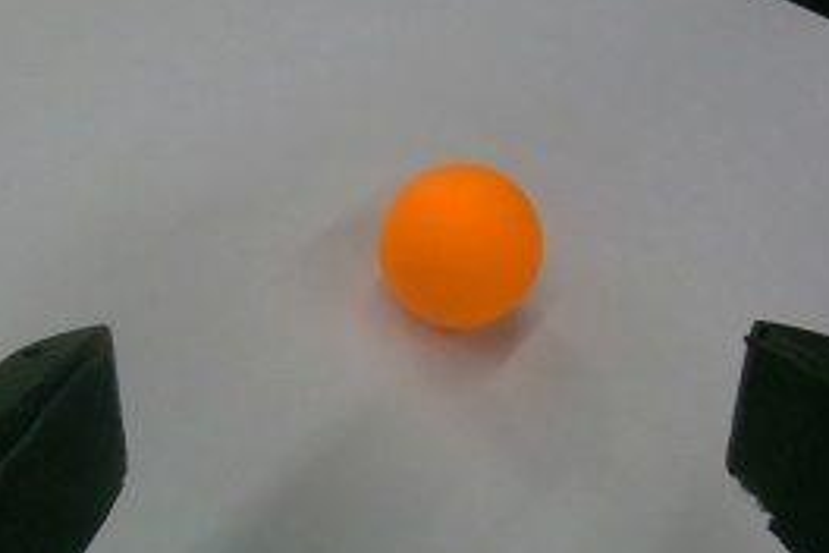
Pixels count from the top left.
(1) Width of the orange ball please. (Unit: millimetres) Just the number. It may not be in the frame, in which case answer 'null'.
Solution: 38
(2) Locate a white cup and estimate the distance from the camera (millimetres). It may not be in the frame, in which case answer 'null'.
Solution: null
